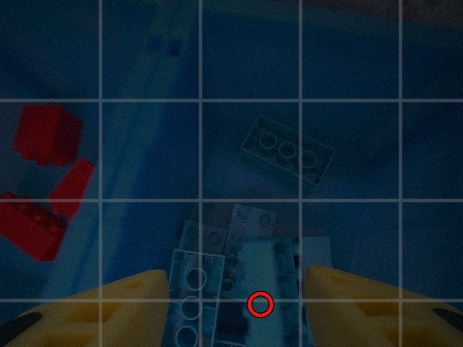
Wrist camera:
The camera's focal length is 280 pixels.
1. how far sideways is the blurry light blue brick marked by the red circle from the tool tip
Right by 0.6 inches
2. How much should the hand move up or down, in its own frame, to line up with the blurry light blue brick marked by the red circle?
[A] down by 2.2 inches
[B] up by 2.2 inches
A
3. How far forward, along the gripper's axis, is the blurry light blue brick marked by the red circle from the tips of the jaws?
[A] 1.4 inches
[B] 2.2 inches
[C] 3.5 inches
A
